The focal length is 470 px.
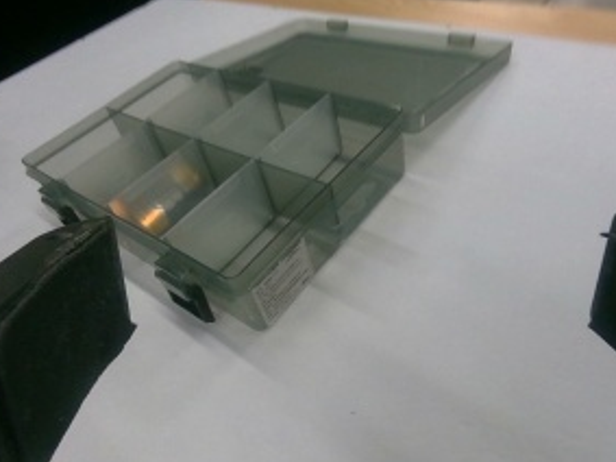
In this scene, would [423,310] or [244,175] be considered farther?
[244,175]

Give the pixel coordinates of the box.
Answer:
(223, 166)

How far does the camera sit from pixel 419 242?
0.234 m

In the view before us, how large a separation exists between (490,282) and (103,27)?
0.588m

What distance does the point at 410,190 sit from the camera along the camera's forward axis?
26.2 centimetres

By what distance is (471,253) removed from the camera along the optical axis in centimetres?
22.3

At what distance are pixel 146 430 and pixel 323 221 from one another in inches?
4.57

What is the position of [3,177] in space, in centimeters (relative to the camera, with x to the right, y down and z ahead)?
(-23.4, -4.1, 37.0)

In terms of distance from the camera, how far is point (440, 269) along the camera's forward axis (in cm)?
22.0

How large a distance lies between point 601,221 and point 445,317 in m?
0.092

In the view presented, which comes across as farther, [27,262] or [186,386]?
[186,386]

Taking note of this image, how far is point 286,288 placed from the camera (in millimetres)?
216

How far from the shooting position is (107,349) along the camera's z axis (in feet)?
0.272

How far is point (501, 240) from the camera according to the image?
0.736ft

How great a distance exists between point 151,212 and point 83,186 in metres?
0.048

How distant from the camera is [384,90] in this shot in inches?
13.06

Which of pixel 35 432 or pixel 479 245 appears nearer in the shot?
pixel 35 432

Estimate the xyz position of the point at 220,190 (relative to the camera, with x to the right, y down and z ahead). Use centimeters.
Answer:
(-4.2, -1.9, 23.0)
